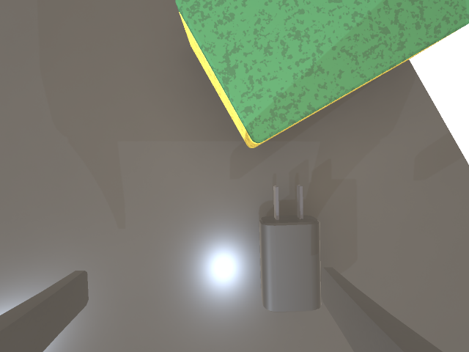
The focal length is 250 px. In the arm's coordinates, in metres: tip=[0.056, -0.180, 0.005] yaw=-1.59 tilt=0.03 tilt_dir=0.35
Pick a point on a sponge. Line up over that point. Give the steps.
Sponge: pixel (306, 51)
Where the gripper would land: (213, 249)
Gap right in the picture ≈ 0.042 m
Gap up in the picture ≈ 0.095 m
Picture right, in the arm's axes = (cos(yaw), sin(yaw)) = (cos(-1.59), sin(-1.59)) = (-0.019, -1.000)
Picture up, in the arm's axes = (-sin(yaw), cos(yaw)) = (1.000, -0.019)
Move = gap right × picture right + gap up × picture up = 0.042 × (-0.019, -1.000) + 0.095 × (1.000, -0.019) = (0.094, -0.044) m
Target = tip + move = (0.056, -0.180) + (0.094, -0.044) = (0.150, -0.224) m
Distance to move = √(0.094² + (-0.044)²) = 0.104 m
Lined up already (within 0.02 m)? 0.104 ≥ 0.02, so no
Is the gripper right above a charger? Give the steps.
Charger: pixel (290, 259)
Where the gripper would land: (213, 249)
Gap right in the picture ≈ 0.040 m
Gap up in the picture ≈ 0.002 m
Picture right, in the arm's axes = (cos(yaw), sin(yaw)) = (cos(-1.59), sin(-1.59)) = (-0.019, -1.000)
Picture up, in the arm's axes = (-sin(yaw), cos(yaw)) = (1.000, -0.019)
Move = gap right × picture right + gap up × picture up = 0.040 × (-0.019, -1.000) + 0.002 × (1.000, -0.019) = (0.001, -0.040) m
Target = tip + move = (0.056, -0.180) + (0.001, -0.040) = (0.057, -0.220) m
Distance to move = √(0.001² + (-0.040)²) = 0.040 m
Lined up (within 0.02 m)? 0.040 ≥ 0.02, so no
